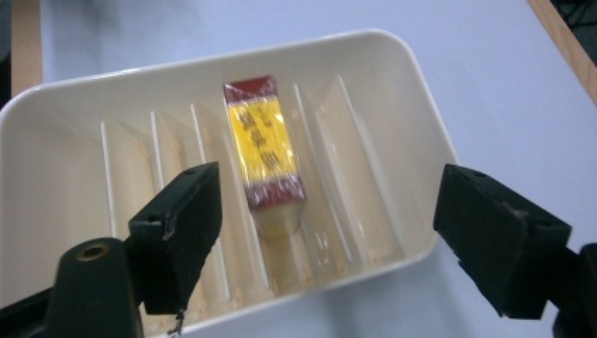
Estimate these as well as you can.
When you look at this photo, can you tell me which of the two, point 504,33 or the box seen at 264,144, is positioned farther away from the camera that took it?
Point 504,33, I'd say.

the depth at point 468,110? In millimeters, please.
It's about 290 millimeters away.

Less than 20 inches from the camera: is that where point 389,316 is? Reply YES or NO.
YES

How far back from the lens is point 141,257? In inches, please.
Estimated at 2.6 inches.

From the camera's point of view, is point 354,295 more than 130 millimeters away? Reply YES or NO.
YES

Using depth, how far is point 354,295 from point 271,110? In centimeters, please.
I get 16.2 centimeters.

